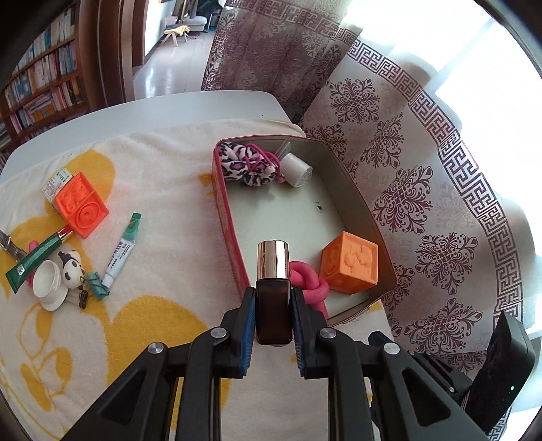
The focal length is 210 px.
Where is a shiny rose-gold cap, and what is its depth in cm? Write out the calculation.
Location: (273, 260)
Endpoints: (272, 240), (273, 277)
Size in the image = √((273 - 272)² + (277 - 240)²) = 37 px
True size ≈ 2.3 cm
Distance from the camera = focal length · true size / size in the image = 210 · 2.3 / 37 = 13.1 cm
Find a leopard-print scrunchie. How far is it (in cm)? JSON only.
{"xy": [244, 165], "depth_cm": 24.3}
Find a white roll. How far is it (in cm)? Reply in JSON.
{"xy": [296, 170], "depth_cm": 27.9}
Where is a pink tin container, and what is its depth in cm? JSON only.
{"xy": [230, 231], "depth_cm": 19.6}
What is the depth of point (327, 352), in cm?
7.2
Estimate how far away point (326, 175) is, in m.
0.32
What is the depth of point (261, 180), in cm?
26.8
